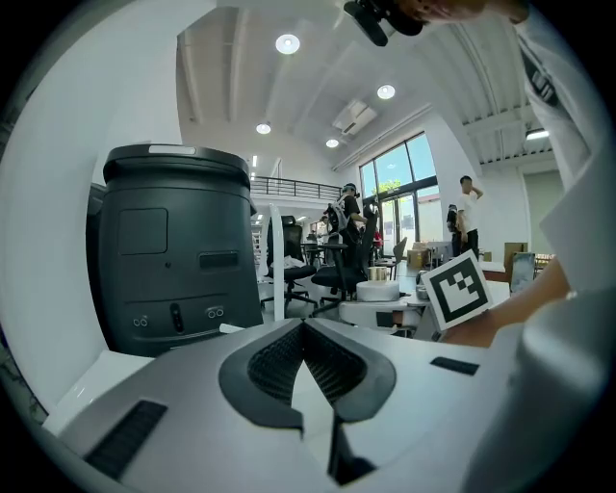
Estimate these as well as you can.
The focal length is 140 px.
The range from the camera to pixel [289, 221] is 191 centimetres.
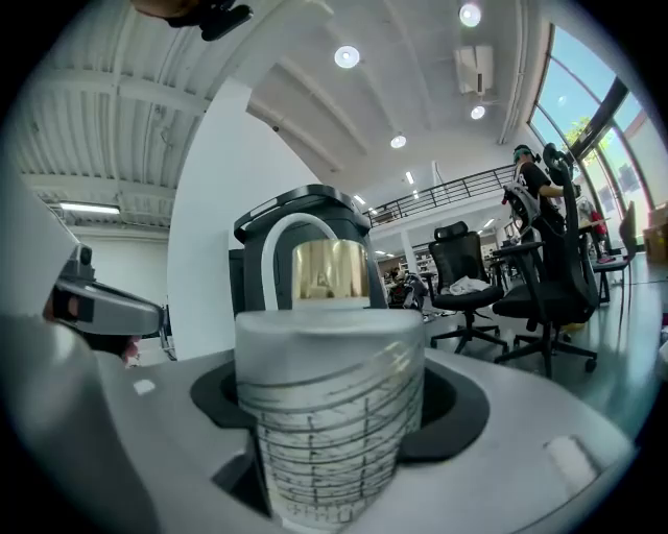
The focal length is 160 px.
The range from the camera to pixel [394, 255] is 588 centimetres.
